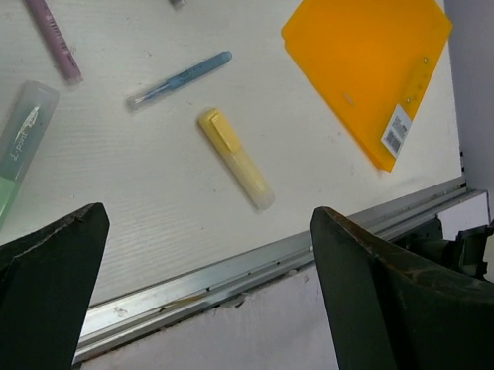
Query: Would rotating the camera to the left push the green highlighter @ (14, 153) further from the centre of view?
Result: No
Query: Suppose the yellow highlighter @ (212, 120) leans over sideways onto the pink-purple pen @ (52, 34). Which side of the yellow highlighter @ (212, 120) should be propped, left or right, camera's view?
Result: Left
Query: If this photo were printed on clear film and viewed from the front, would the yellow highlighter @ (212, 120) be on the left or right of the pink-purple pen @ (52, 34)?
Result: Right
Query: If the photo is cropped starting at the upper edge, would the pink-purple pen @ (52, 34) be removed before the yellow highlighter @ (212, 120)?
Result: Yes
Query: Which way should the green highlighter @ (14, 153) slide to get closer to the centre of the photo, left or right?
Result: Right
